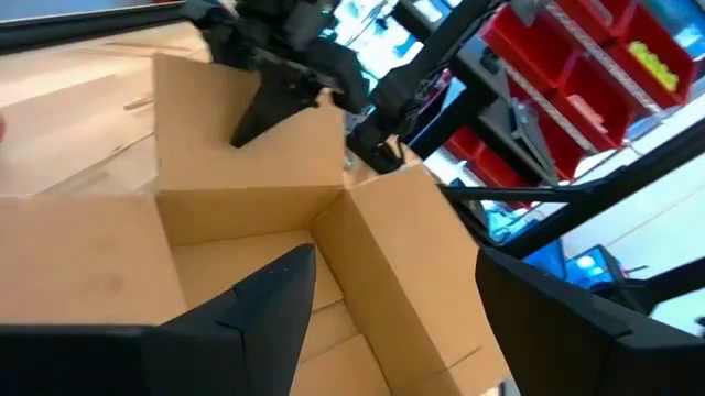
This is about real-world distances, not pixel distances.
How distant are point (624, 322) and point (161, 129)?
295mm

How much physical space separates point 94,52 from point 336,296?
1.371 ft

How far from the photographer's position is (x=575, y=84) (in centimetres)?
196.8

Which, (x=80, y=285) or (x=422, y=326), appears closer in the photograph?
(x=80, y=285)

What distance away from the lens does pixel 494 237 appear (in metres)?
0.75

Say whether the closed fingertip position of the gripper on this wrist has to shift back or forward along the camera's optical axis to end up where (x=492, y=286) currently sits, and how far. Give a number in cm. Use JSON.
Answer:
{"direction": "back", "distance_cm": 2.3}

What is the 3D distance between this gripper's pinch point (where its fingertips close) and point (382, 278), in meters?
0.29

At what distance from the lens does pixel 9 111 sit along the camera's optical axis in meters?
0.33

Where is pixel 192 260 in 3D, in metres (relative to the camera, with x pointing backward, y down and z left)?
(-0.347, 0.058, 0.160)

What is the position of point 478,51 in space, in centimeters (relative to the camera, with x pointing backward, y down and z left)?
(-110.6, -46.9, -38.3)

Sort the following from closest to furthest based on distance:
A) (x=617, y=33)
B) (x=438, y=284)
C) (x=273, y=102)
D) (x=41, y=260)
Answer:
(x=41, y=260), (x=273, y=102), (x=438, y=284), (x=617, y=33)

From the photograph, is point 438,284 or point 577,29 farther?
point 577,29

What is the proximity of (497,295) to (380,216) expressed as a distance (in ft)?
1.04

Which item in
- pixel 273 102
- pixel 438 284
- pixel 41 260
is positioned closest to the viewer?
pixel 41 260

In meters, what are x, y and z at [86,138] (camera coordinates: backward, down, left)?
(-0.357, -0.064, 0.273)

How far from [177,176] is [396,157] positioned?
47.2 centimetres

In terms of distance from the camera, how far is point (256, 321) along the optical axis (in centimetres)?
6.3

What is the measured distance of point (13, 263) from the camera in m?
0.18

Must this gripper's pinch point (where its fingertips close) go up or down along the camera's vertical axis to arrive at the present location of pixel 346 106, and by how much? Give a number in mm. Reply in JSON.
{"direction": "up", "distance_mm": 98}

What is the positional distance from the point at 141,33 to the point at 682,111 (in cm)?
257.3

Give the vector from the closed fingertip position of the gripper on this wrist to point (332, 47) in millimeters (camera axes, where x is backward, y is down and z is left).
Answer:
(-149, -131, 27)

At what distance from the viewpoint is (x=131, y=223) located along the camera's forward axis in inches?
9.32

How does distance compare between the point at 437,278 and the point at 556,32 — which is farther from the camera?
the point at 556,32

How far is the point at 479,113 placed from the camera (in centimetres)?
102.3

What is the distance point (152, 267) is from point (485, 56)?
3.749ft

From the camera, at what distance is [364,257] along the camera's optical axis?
0.41 meters

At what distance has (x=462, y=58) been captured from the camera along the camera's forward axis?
96.0 centimetres
